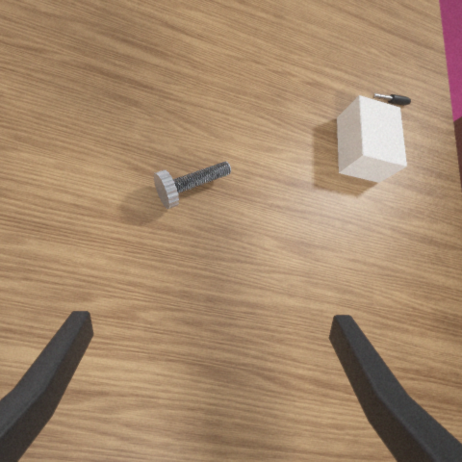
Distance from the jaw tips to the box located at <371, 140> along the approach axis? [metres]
0.304 metres
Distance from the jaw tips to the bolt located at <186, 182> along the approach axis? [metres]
0.231 metres
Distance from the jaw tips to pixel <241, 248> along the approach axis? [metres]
0.223 metres
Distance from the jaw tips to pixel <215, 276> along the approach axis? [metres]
0.197 metres
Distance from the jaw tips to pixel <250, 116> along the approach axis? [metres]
0.340 metres
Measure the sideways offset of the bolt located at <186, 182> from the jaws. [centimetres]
2.8 centimetres left
